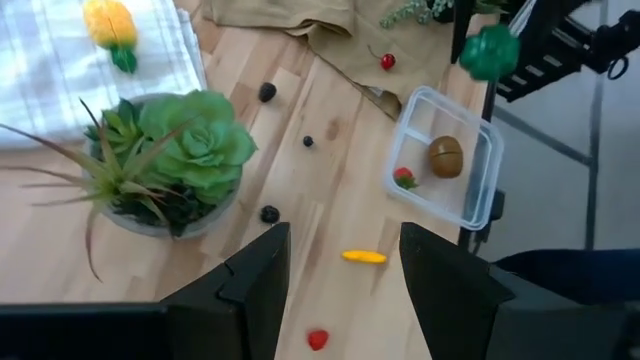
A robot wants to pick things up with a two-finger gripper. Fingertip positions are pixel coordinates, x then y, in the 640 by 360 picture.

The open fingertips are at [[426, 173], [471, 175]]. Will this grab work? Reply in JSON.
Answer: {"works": false, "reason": "blocked"}

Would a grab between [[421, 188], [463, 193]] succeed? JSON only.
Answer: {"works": false, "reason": "misses"}

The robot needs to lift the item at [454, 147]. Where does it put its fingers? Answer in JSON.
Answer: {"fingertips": [[426, 137], [454, 180]]}

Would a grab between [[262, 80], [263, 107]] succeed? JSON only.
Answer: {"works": true}

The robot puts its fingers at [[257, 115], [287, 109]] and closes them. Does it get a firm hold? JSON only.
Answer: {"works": false, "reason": "misses"}

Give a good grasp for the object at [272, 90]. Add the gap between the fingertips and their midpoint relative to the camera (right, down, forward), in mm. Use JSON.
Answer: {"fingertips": [[252, 88], [280, 99]], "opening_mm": 42, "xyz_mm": [-78, -125, 455]}

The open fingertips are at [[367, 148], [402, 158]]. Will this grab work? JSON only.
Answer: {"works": true}

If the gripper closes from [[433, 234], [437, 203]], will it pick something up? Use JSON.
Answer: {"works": true}

